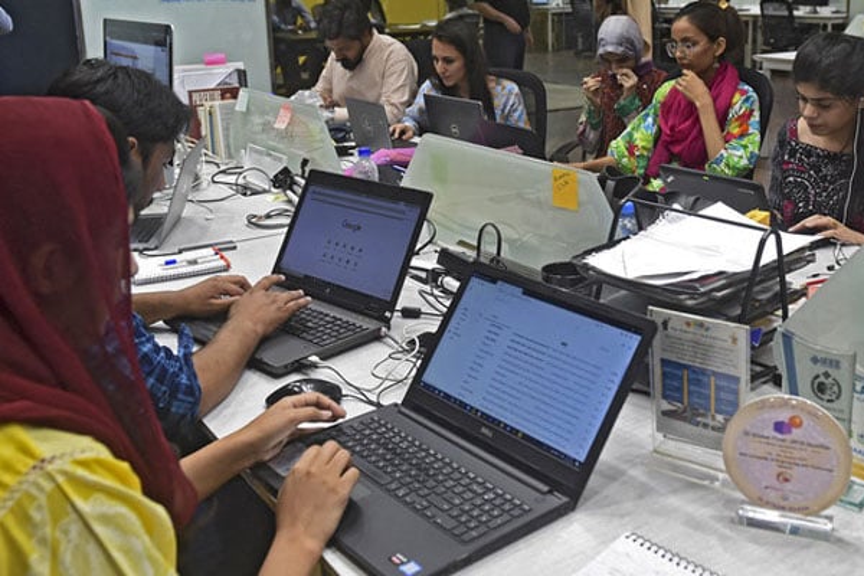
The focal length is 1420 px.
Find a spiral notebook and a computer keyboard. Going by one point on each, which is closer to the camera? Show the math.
Spiral notebook: at (179, 268), depth ≈ 266.4 cm
Computer keyboard: at (426, 480), depth ≈ 187.1 cm
Compare the depths: 187.1 < 266.4
Closer: computer keyboard
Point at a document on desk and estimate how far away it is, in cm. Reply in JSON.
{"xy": [691, 246], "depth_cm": 209.3}
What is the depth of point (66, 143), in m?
1.566
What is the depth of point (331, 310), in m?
2.375
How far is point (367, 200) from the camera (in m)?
2.381
